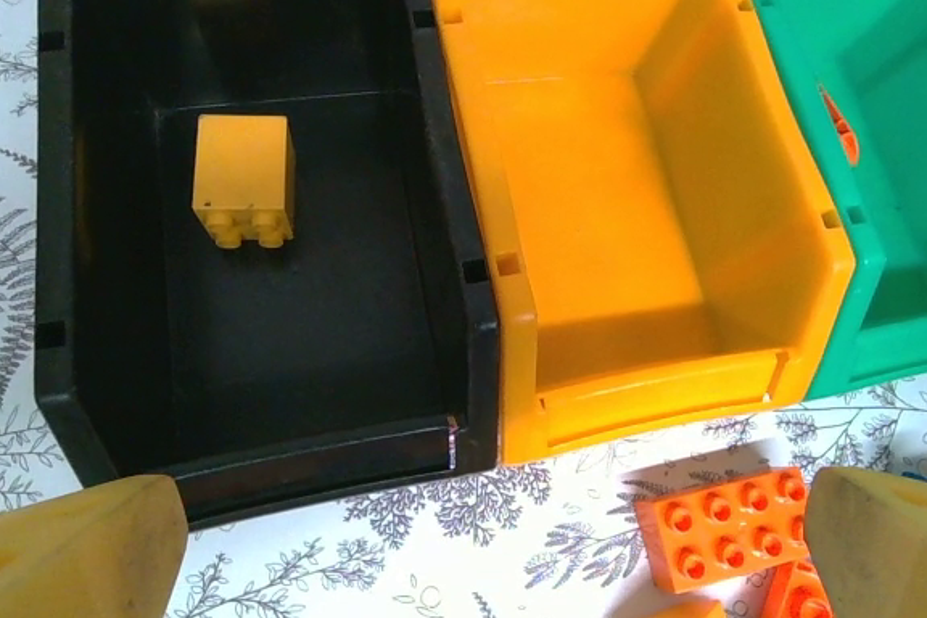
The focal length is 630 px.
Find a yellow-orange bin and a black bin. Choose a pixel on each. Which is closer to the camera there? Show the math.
Yellow-orange bin: pixel (638, 174), depth ≈ 29.0 cm
Black bin: pixel (269, 369), depth ≈ 23.7 cm
Compare the depths: 23.7 < 29.0
Closer: black bin
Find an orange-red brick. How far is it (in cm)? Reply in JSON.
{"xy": [733, 530], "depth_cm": 23.0}
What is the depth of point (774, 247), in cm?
22.7
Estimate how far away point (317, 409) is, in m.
0.236
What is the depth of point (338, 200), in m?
0.263
